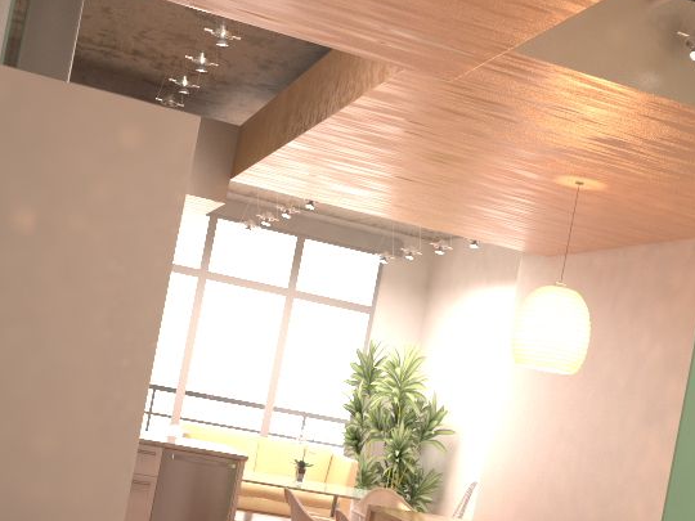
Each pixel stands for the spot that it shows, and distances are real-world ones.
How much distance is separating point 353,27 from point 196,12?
299 cm

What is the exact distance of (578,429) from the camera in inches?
312

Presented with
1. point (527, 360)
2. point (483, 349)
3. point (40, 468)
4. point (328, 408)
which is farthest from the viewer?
point (328, 408)

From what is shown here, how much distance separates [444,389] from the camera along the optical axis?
40.3 feet

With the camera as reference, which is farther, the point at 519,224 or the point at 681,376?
the point at 519,224

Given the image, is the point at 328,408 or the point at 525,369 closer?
the point at 525,369

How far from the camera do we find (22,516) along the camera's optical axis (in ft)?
12.3

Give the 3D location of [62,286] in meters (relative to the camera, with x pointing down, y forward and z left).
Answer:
(0.09, 3.84, 0.96)

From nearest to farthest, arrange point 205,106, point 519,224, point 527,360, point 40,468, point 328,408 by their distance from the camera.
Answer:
1. point 40,468
2. point 527,360
3. point 519,224
4. point 205,106
5. point 328,408

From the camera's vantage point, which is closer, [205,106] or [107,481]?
[107,481]

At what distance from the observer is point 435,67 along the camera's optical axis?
4105 mm

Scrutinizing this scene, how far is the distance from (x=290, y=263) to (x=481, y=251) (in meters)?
2.24

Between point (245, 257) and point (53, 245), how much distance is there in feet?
29.5

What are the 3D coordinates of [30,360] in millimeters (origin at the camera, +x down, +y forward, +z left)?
(336, 3794, 1059)

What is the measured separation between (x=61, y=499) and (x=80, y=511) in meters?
0.08

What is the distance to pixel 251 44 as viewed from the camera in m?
7.05

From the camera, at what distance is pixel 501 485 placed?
8.87m

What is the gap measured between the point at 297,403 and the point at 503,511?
4570 mm

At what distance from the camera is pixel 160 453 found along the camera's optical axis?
24.1 feet

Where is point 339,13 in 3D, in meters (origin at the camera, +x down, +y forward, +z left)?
(-0.78, 3.74, 0.03)

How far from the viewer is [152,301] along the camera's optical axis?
12.9 feet

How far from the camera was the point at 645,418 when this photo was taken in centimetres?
716

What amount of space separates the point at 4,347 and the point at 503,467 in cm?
580
